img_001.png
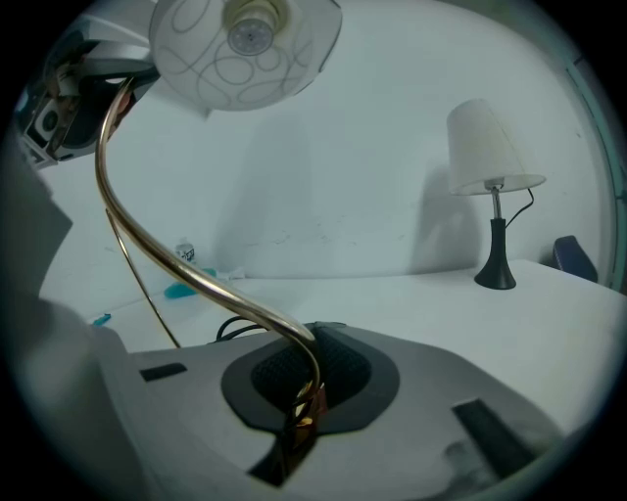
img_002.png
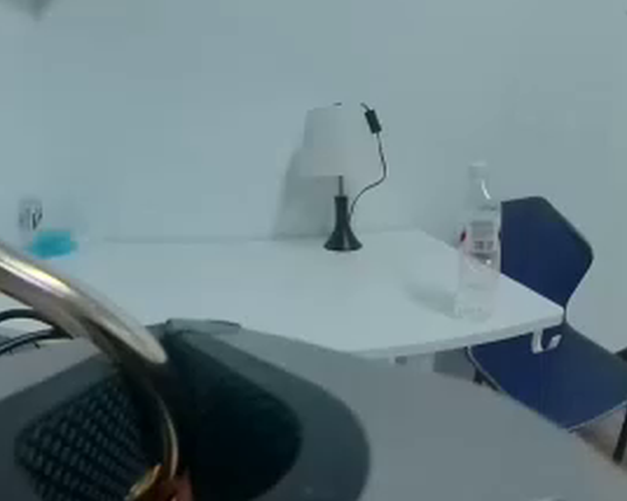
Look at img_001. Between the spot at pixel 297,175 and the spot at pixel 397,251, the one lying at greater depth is the spot at pixel 297,175.
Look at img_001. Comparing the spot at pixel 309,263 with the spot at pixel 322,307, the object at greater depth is the spot at pixel 309,263.
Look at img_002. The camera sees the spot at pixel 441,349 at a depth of 21.5 inches.
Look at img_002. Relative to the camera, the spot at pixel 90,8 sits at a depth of 31.2 inches.
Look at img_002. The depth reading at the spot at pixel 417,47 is 39.7 inches.
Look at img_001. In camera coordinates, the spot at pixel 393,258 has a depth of 14.4 inches.
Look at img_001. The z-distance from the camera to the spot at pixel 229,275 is 19.9 inches.
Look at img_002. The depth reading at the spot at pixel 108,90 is 34.7 inches.
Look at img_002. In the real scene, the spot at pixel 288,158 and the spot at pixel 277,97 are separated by 7.2 inches, point to point.
